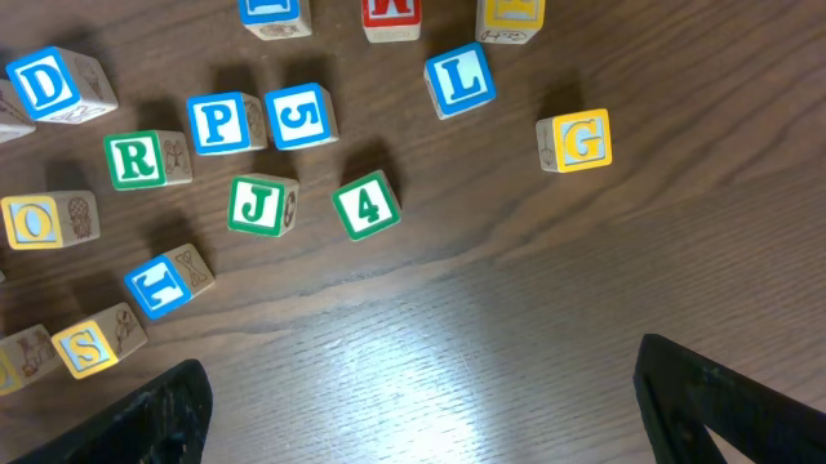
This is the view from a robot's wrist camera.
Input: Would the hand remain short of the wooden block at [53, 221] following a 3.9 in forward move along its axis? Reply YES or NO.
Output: YES
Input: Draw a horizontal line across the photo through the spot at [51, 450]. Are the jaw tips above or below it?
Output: above
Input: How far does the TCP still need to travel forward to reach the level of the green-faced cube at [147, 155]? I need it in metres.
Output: 0.148 m
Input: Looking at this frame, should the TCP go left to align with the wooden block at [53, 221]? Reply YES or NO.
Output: YES
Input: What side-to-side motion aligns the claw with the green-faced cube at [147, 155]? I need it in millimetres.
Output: left: 142 mm
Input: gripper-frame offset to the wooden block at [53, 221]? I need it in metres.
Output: left: 0.199 m, then down: 0.020 m, then forward: 0.139 m
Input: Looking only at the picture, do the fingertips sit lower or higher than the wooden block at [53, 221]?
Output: lower
